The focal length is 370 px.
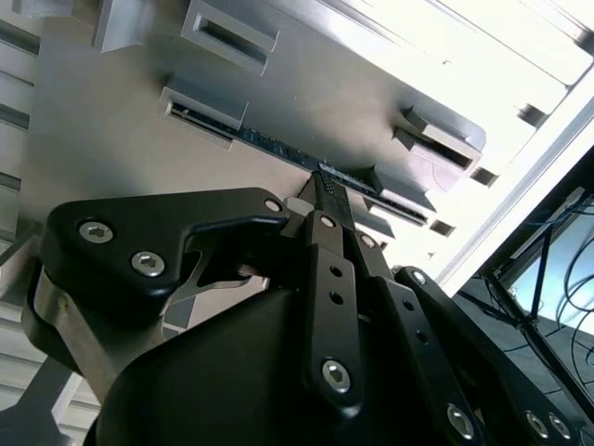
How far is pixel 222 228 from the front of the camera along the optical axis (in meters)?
0.100

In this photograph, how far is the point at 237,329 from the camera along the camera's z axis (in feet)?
0.244

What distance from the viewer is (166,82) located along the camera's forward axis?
6.84 inches

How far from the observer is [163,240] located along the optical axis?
0.084 m

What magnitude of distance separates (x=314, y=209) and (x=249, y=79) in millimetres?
76

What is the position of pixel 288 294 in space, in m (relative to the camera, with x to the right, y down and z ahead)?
(-0.002, 0.018, 0.091)

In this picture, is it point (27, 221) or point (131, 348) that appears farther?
point (27, 221)

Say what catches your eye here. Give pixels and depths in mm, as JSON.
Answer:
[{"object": "ram", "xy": [269, 144], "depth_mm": 174}]

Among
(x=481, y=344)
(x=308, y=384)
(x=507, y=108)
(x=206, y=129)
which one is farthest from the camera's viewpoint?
(x=507, y=108)

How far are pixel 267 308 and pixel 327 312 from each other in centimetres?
1.4

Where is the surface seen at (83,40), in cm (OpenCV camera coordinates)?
(-9.5, -8.1, 16.3)

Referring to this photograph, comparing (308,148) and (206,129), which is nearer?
(206,129)

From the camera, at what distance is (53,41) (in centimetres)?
16.3

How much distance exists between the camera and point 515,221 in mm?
231

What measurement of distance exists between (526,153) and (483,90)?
1.94 inches

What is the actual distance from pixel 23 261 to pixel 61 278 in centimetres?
16.3

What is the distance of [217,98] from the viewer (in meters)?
0.173

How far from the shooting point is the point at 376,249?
0.127m
